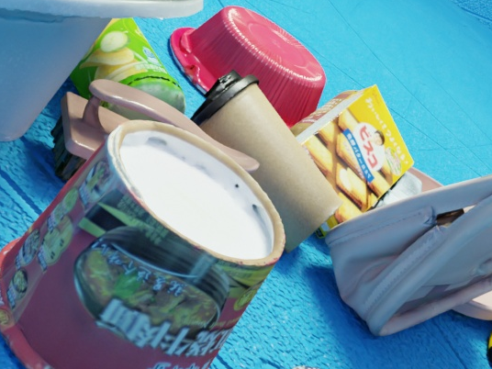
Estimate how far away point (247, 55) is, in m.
0.86
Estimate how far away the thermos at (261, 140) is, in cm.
67.3
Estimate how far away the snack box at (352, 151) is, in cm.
76.0
